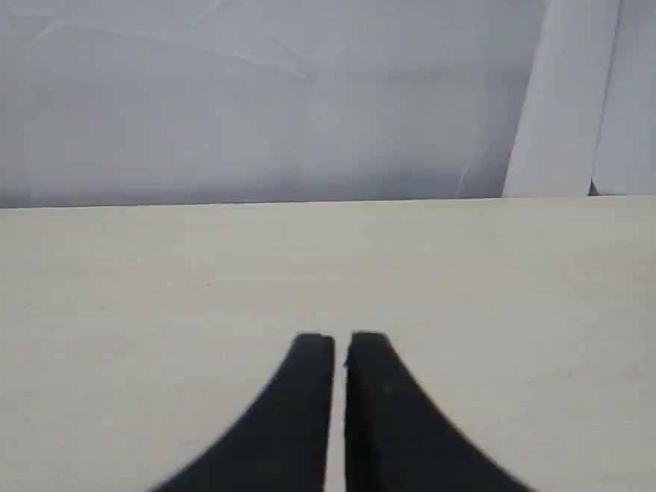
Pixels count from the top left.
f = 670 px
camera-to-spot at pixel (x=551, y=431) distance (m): 0.42
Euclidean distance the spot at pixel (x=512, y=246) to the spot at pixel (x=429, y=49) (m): 0.23
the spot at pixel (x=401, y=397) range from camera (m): 0.09
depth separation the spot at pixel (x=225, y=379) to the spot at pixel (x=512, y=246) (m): 0.20
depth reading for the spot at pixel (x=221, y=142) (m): 0.73
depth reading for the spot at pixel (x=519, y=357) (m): 0.49
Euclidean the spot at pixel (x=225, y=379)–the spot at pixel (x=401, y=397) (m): 0.37
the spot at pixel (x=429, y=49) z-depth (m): 0.71
